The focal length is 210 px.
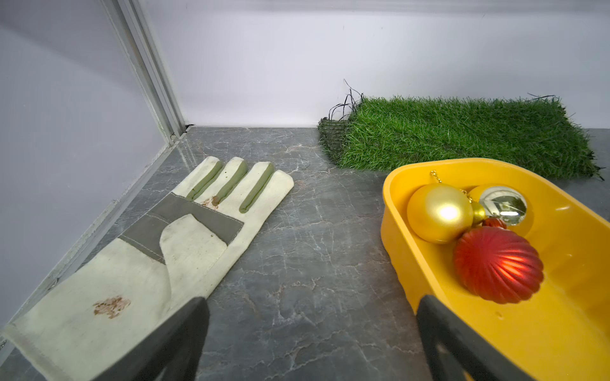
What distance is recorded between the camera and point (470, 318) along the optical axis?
18.1 centimetres

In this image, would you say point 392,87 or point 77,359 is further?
point 392,87

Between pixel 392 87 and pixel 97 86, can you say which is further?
pixel 392 87

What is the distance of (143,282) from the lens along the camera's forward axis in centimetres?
20.1

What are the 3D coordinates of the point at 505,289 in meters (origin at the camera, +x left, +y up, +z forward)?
(-0.153, -0.074, 0.165)

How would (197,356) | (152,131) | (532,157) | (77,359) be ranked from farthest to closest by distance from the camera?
(152,131) > (532,157) > (77,359) > (197,356)

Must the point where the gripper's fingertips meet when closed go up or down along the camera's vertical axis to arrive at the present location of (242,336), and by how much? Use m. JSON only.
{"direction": "down", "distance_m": 0.062}

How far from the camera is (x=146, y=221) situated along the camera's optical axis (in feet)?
0.820

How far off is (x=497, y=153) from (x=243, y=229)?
1.131 feet

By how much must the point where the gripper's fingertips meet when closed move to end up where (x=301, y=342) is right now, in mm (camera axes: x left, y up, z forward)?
(6, -64, 74)

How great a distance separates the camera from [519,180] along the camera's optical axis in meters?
0.221

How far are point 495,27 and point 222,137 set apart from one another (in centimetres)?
50.4

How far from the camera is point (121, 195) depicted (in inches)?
12.80

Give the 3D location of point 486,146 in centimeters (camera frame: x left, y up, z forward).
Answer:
(-24.9, 5.4, 29.8)

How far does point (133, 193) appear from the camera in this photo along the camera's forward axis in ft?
0.970

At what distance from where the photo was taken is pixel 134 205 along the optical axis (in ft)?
0.913

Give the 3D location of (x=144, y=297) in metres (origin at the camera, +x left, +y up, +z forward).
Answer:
(0.146, -0.092, 0.191)

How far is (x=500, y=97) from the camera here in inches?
16.98

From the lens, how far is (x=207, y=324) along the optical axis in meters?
0.099

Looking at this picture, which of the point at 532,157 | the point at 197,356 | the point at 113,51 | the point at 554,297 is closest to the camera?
the point at 197,356

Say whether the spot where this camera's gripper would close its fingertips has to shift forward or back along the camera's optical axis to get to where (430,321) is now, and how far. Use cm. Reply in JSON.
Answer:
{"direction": "back", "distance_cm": 1.9}

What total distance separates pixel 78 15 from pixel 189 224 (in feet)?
1.038

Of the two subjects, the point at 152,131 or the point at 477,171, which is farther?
the point at 152,131

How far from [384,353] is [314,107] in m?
0.387

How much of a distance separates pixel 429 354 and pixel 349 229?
16.9 cm

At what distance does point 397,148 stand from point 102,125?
1.381 feet

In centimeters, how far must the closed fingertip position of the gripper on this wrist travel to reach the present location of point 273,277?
12.1
